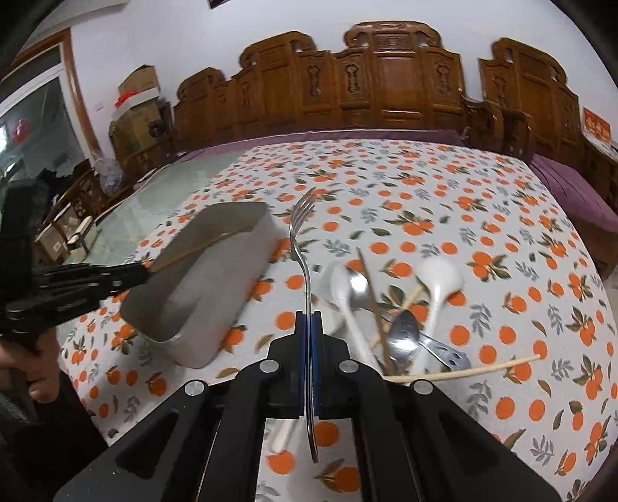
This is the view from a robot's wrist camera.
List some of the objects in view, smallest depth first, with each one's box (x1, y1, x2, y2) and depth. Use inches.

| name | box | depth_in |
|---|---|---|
| white plastic spoon | [268, 419, 299, 455] | 5.7 |
| silver metal spoon | [387, 310, 471, 371] | 7.1 |
| white plastic spoon | [409, 256, 463, 375] | 8.0 |
| white plastic spoon | [328, 263, 383, 375] | 8.3 |
| carved wooden sofa | [175, 21, 504, 151] | 34.1 |
| cardboard box | [110, 99, 161, 162] | 53.0 |

